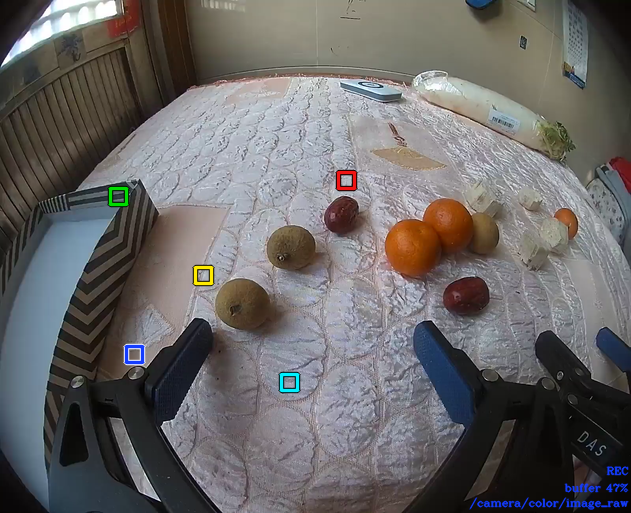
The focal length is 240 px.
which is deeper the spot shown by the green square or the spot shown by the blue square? The spot shown by the green square is deeper.
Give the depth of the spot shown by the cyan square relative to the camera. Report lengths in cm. 9.9 centimetres, roughly.
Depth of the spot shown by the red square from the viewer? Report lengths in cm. Its depth is about 18.2 centimetres.
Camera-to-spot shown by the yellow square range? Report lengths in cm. Close to 13.1 centimetres.
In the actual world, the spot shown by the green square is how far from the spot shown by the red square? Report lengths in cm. 18.6 centimetres or so.
